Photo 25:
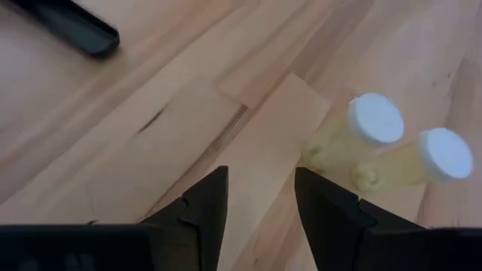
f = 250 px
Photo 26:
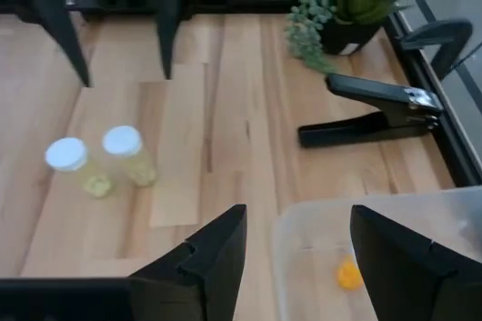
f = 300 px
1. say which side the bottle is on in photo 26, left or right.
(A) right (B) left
B
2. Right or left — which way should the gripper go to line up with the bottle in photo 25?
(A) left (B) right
B
